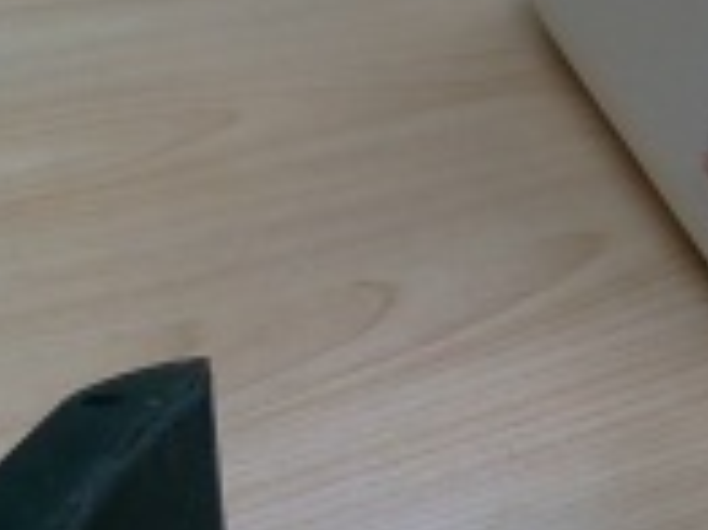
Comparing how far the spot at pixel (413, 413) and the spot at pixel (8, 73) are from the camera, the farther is the spot at pixel (8, 73).
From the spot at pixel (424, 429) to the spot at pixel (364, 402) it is 13 mm.
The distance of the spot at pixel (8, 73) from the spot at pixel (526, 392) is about 150 mm.
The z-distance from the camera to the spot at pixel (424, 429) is 231 mm.
